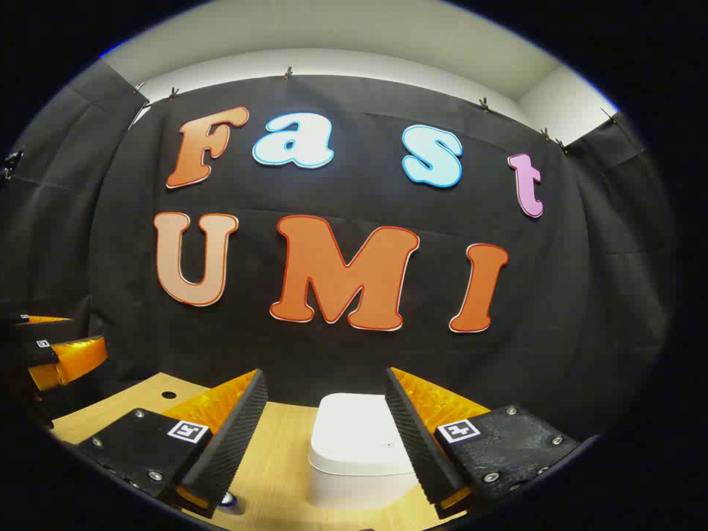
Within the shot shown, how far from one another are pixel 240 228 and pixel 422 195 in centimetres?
50.4

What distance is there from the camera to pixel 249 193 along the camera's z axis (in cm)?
56.6

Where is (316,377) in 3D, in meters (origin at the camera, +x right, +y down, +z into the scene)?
(-0.107, 0.387, 0.639)

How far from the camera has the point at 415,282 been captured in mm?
630

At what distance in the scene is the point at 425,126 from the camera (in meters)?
0.587

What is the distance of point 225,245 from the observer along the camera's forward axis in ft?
1.870

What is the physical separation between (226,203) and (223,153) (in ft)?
0.608

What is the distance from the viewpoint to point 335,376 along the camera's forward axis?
643 mm

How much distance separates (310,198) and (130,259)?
638 millimetres

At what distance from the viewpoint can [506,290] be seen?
2.183ft

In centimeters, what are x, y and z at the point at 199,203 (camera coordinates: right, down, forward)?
(-43.5, -20.7, 54.8)

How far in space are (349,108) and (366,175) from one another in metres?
0.274

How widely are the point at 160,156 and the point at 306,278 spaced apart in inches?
28.19

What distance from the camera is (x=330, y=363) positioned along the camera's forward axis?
0.637 m

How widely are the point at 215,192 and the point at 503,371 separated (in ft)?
4.028

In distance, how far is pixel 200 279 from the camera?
22.71 inches

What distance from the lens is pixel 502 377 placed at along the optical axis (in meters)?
0.713

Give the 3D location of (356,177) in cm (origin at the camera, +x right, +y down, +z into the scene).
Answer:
(1.2, -26.5, 58.8)
